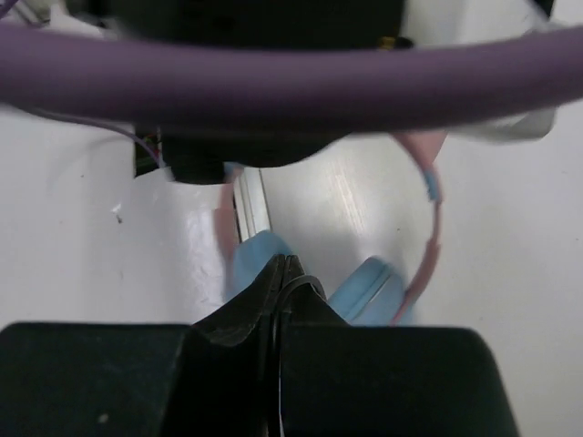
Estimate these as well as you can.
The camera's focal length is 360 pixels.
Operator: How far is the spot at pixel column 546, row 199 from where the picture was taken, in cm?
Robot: Roughly 40.3 centimetres.
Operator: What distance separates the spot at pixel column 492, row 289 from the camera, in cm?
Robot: Roughly 37.7 centimetres from the viewpoint.
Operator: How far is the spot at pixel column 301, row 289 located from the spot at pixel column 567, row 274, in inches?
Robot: Roughly 15.5 inches in a straight line.
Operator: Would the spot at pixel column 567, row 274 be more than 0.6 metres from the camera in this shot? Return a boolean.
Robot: False
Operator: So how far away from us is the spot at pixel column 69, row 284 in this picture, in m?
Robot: It's roughly 0.443 metres from the lens.
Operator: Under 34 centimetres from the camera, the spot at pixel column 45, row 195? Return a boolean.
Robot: False
